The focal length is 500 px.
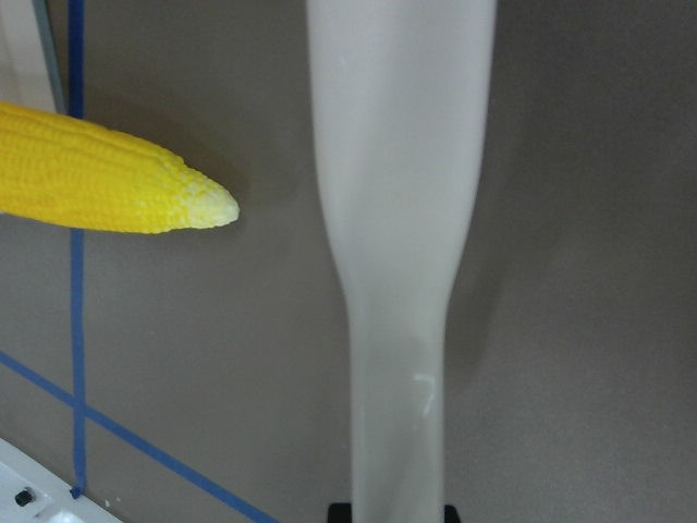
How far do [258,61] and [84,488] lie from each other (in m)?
0.319

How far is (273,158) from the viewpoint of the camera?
0.207 m

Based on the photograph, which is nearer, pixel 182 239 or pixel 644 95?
pixel 644 95

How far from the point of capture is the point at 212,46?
204 millimetres

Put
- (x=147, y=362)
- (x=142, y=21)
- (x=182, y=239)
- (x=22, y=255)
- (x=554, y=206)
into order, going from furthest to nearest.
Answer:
(x=22, y=255), (x=147, y=362), (x=182, y=239), (x=142, y=21), (x=554, y=206)

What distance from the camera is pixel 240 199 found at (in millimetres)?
220

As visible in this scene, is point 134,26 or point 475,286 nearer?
point 475,286

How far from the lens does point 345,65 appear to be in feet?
0.460

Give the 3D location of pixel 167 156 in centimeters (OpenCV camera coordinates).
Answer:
(-7.1, -4.0, 19.6)

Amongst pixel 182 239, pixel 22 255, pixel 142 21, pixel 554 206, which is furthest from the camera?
pixel 22 255

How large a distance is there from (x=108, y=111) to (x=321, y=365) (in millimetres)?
156

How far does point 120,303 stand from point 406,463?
196 millimetres

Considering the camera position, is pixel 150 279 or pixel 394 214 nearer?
pixel 394 214

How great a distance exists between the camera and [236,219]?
0.224 m

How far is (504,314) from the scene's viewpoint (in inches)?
7.24

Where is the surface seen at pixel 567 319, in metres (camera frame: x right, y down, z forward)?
(0.076, 0.021, 0.175)

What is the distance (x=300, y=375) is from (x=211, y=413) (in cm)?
6.8

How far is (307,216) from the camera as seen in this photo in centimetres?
20.8

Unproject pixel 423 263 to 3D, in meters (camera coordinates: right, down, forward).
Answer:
(0.022, 0.001, 0.148)

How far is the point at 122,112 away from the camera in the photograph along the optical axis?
234 millimetres

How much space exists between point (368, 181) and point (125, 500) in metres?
0.303

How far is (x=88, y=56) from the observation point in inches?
9.18

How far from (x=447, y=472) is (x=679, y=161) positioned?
0.148 meters
